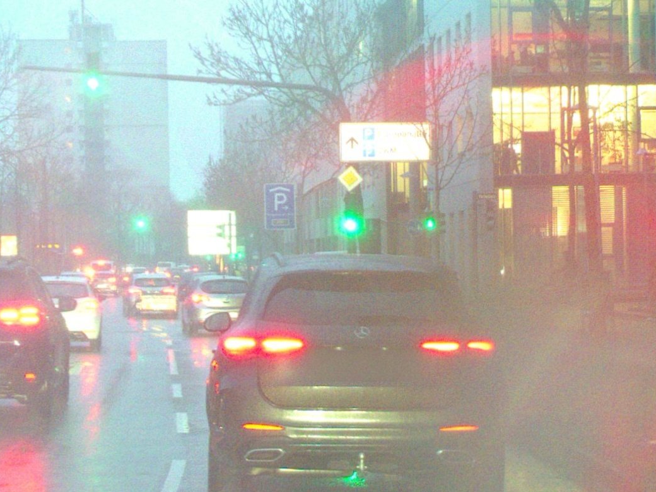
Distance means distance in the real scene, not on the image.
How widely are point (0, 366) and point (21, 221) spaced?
140cm

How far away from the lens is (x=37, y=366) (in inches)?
829

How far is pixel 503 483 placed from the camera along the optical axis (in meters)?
12.5

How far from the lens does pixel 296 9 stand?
4646cm

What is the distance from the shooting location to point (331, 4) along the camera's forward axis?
42.6 m

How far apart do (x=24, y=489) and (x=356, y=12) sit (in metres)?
26.7

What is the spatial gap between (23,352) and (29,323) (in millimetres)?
292

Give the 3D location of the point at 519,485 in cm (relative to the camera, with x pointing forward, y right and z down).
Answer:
(1250, 111, 138)

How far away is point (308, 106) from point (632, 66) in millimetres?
7011

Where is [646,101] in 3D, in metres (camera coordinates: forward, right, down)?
(46.07, 6.81, -3.07)

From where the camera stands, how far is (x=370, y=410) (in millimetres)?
12486

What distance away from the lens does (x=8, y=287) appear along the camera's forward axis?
20990 millimetres

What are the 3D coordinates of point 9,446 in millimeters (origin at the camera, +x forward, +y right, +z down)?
(20941, -3078, 1922)

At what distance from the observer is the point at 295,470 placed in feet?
40.9

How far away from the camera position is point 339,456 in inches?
490

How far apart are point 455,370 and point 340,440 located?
78 cm

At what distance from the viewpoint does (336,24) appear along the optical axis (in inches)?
1829
